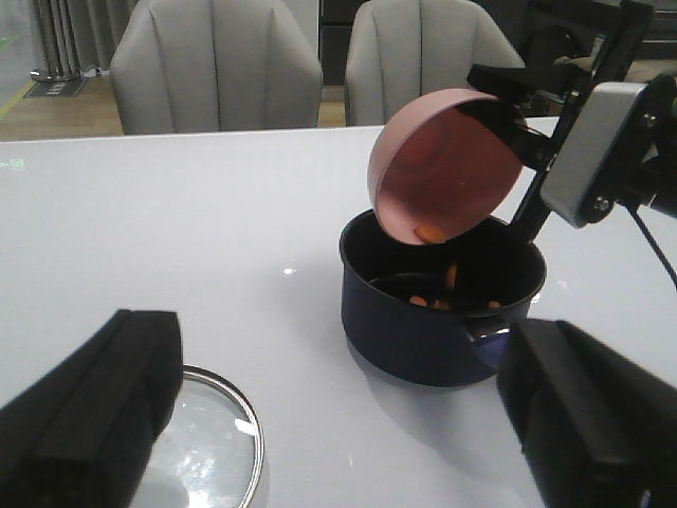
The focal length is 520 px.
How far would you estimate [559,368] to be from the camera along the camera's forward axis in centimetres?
8.6

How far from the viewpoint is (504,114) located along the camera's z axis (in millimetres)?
346

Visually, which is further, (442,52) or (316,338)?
(442,52)

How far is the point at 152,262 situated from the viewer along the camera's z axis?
557 mm

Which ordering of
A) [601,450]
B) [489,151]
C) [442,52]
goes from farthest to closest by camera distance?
[442,52], [489,151], [601,450]

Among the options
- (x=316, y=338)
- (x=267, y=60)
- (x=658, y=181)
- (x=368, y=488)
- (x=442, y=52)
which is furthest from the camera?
(x=442, y=52)

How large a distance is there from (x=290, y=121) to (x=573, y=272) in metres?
0.87

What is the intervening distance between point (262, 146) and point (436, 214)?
473 millimetres

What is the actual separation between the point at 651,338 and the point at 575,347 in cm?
46.7

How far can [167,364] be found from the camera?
0.09m

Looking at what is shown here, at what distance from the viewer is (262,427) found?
386 millimetres

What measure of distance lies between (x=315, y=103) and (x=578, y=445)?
4.049 feet

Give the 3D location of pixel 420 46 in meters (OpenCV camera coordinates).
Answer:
(0.212, -0.483, 1.364)

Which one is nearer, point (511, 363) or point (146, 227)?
point (511, 363)

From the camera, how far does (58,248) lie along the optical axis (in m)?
0.57

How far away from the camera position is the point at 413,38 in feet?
4.43

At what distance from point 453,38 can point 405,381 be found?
1.14 m

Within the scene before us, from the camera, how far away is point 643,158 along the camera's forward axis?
23.8 cm

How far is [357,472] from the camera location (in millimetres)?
356

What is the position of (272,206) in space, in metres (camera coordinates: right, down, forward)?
(-0.087, -0.031, 0.672)

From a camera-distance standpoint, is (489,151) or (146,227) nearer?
(489,151)

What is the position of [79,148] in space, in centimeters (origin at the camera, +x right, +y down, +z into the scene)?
(-39.8, -12.6, 80.2)

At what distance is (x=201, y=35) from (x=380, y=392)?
1076 mm
